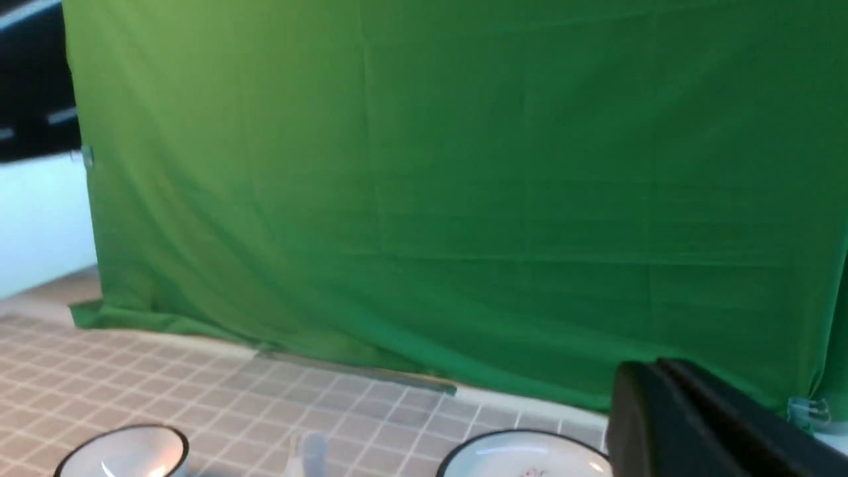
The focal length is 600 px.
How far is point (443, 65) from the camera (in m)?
0.72
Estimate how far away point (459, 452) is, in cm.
61.6
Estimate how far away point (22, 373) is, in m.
0.81
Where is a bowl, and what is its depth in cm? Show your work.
Pixel: (140, 451)
Opposite edges: (73, 450), (188, 450)
Apparent span = 188 - 73 = 115 px
Actual span ≈ 10.9 cm
Distance = focal length × actual span / apparent span = 600 × 10.9 / 115 = 56.9 cm
